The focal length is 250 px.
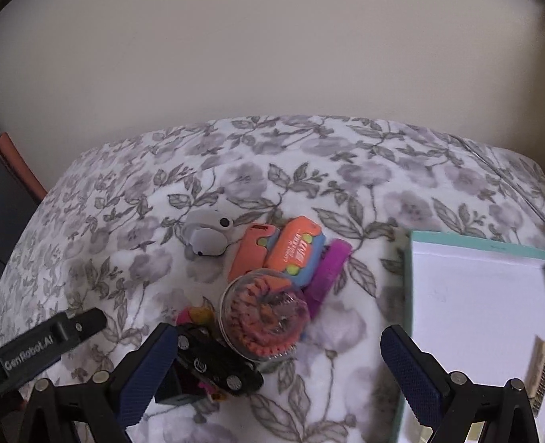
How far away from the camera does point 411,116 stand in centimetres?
35.8

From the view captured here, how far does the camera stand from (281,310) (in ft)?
0.559

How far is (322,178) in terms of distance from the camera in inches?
11.83

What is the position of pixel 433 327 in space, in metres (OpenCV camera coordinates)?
(0.141, 0.087, 0.165)

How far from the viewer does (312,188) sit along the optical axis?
0.289 meters

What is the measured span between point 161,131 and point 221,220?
15.89 inches

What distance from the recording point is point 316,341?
0.601 ft

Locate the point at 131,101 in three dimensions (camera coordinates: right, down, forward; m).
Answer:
(-0.344, -0.308, 0.483)

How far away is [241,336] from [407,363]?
0.112 m

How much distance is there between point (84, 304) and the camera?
0.248 metres

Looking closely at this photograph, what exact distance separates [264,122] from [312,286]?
32.1 cm

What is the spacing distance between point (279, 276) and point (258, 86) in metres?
0.371

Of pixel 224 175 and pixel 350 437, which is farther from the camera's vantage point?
pixel 224 175

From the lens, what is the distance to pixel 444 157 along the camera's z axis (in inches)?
11.61

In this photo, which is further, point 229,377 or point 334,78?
point 334,78

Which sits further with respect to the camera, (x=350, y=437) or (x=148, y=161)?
(x=148, y=161)

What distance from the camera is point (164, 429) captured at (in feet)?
0.480

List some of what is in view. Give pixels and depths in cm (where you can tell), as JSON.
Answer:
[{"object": "plush floral blanket", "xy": [313, 391], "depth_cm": 15.7}, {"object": "plain cream wall", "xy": [273, 52], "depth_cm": 35.1}, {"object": "tan ridged comb-like bar", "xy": [542, 367]}, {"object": "orange-and-blue toy car", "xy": [297, 252], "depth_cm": 21.2}]
